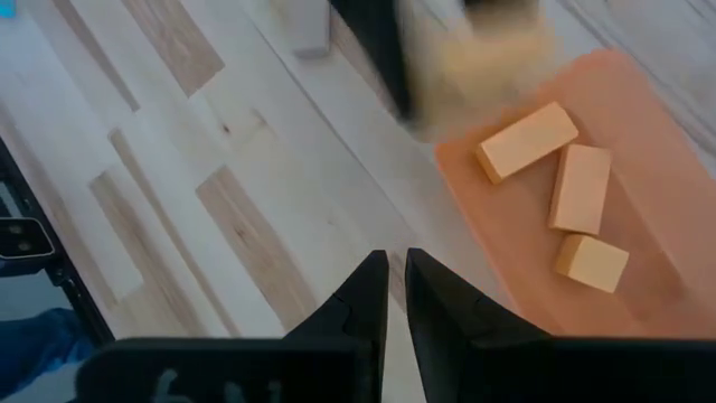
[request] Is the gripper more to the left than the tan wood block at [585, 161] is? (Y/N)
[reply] Y.
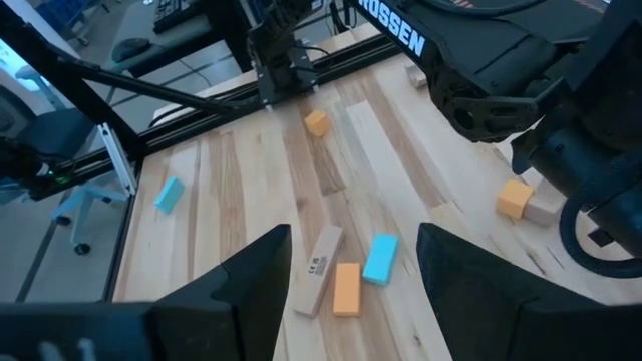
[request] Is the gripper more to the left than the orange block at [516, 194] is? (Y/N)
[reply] Y.
